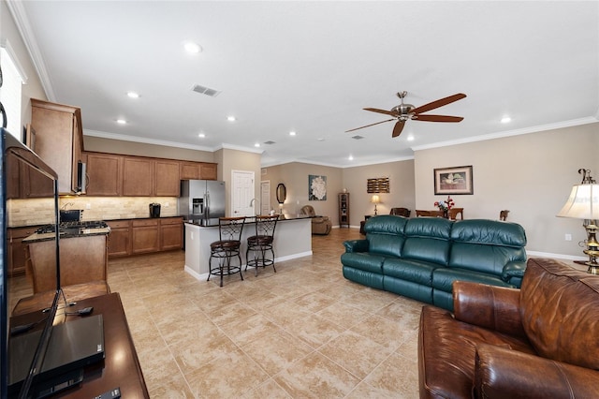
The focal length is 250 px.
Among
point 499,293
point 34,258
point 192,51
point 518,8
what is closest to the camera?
point 34,258

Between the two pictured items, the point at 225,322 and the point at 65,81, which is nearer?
the point at 225,322

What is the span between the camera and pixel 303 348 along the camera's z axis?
2170 millimetres

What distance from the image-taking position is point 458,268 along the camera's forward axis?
2986 mm

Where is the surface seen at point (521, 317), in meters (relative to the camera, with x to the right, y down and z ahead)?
(1.42, 0.75, 1.57)

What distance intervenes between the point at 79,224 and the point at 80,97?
1.93m

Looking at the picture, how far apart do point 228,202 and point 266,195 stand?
388 cm

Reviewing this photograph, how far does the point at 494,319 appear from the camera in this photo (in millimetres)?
1649

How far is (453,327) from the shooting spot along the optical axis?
1614mm

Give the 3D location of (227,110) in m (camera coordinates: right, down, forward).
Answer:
(-1.20, -1.50, 4.11)

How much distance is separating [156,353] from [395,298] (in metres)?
2.72

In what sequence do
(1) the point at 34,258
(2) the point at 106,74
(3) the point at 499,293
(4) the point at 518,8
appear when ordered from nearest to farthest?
(1) the point at 34,258, (3) the point at 499,293, (4) the point at 518,8, (2) the point at 106,74

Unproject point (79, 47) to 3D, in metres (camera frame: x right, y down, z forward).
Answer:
(-2.20, -1.52, 2.46)

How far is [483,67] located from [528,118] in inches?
110

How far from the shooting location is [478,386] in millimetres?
996

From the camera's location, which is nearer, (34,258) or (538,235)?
(34,258)

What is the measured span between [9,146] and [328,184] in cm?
1008

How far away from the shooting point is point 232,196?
21.7 ft

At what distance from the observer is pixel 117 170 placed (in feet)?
17.8

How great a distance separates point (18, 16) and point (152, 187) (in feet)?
13.9

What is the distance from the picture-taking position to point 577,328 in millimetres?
1130

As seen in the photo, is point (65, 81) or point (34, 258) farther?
point (65, 81)

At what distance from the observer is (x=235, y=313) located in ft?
9.34
